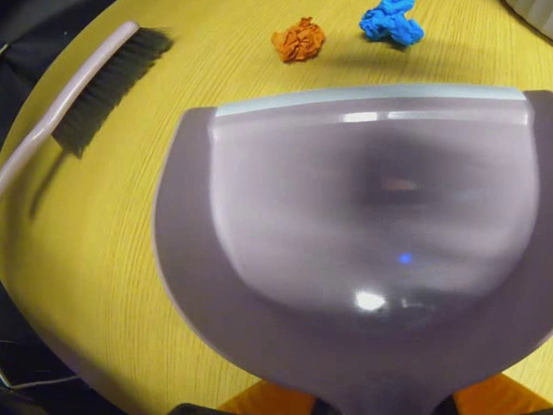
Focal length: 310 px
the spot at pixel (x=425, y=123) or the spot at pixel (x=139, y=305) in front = the spot at pixel (x=425, y=123)
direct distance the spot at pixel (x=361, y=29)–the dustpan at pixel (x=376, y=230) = 0.171 m
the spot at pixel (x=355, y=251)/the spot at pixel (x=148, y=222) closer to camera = the spot at pixel (x=355, y=251)
